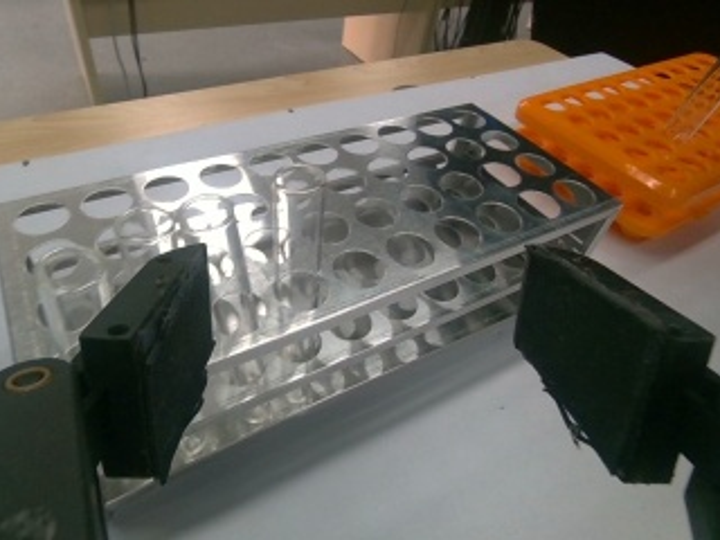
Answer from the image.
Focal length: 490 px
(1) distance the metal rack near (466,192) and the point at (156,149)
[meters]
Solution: Measured in 3D, the distance from the metal rack near (466,192) to the point at (156,149) is 0.231 m.
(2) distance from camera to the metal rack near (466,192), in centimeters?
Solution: The camera is separated from the metal rack near (466,192) by 21.9 cm.
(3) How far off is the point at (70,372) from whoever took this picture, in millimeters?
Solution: Measured from the camera, the point at (70,372) is 66 mm away.
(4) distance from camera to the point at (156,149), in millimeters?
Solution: Looking through the camera, the point at (156,149) is about 336 mm away.
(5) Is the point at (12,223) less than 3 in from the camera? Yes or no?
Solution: No.
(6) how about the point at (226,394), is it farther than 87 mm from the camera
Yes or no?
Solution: Yes.
